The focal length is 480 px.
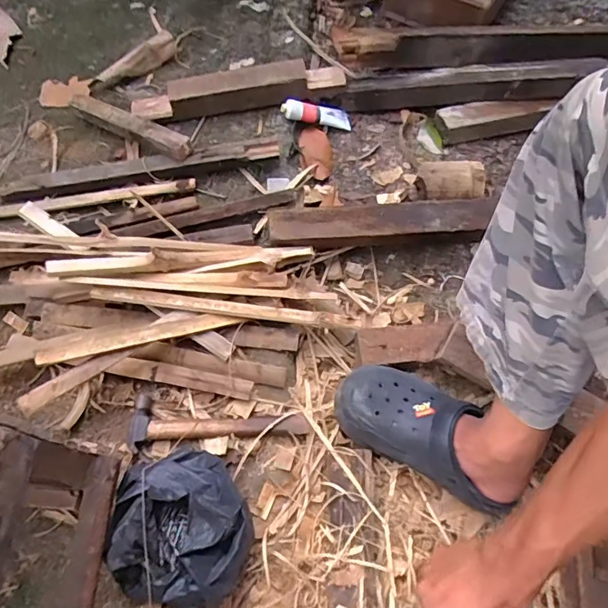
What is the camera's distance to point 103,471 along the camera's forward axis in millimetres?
579

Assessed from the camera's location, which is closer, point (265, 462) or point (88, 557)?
point (88, 557)

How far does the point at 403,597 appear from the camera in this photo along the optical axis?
2.017 ft

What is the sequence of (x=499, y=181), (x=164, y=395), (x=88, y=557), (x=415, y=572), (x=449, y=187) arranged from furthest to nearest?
(x=499, y=181), (x=449, y=187), (x=164, y=395), (x=415, y=572), (x=88, y=557)

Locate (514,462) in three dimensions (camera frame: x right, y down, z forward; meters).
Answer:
(0.246, 0.185, 0.563)

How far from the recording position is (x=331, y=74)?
893 mm

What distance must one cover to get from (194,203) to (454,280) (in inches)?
17.64

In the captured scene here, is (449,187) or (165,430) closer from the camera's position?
(165,430)

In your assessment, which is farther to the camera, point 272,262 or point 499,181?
point 499,181

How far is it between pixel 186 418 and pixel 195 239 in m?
0.281

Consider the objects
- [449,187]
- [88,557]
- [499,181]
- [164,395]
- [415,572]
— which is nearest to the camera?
[88,557]

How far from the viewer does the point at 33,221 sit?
712mm

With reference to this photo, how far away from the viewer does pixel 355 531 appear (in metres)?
0.608

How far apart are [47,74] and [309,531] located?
965mm

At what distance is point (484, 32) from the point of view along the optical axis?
89.4 cm

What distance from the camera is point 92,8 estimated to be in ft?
3.331

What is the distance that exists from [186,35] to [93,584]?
96.3 centimetres

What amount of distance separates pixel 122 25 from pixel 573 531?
3.778 ft

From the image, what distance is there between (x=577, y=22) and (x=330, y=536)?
117.1 cm

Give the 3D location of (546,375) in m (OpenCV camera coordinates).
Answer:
(0.251, 0.074, 0.498)

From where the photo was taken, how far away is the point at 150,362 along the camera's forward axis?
0.695 metres

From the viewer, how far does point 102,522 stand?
566 mm

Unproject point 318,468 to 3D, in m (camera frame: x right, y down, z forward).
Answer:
(0.020, 0.222, 0.653)
